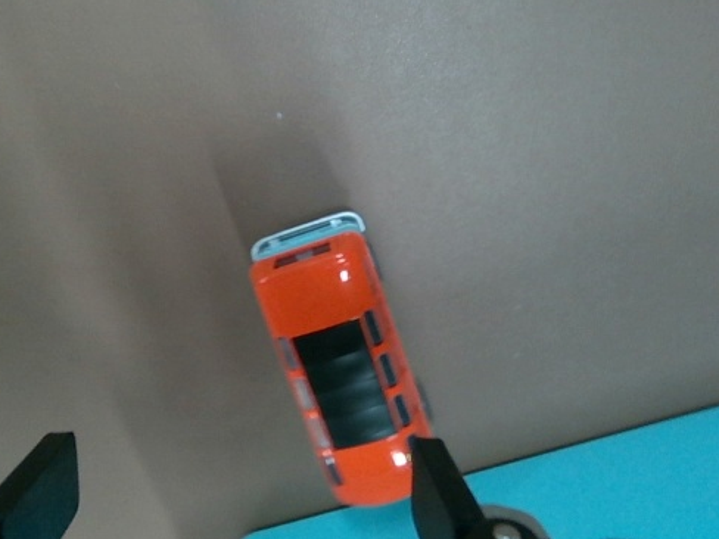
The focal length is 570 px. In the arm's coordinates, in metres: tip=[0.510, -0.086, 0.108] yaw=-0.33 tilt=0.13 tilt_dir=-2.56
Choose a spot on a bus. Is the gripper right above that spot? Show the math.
Bus: at (332, 367)
Going straight down, the gripper lands at: (272, 359)
Offset right in the picture ≈ 0.024 m
Offset up in the picture ≈ 0.001 m
Picture right, in the arm's axes = (cos(yaw), sin(yaw)) = (cos(-0.33), sin(-0.33)) = (0.946, -0.324)
Picture up, in the arm's axes = (-sin(yaw), cos(yaw)) = (0.324, 0.946)
Move = offset right × picture right + offset up × picture up = 0.024 × (0.946, -0.324) + 0.001 × (0.324, 0.946) = (0.023, -0.007) m
Target = tip + move = (0.510, -0.086) + (0.023, -0.007) = (0.533, -0.093) m
Length of the move = √(0.023² + (-0.007)²) = 0.024 m
Lined up (within 0.02 m)? 0.024 ≥ 0.02, so no
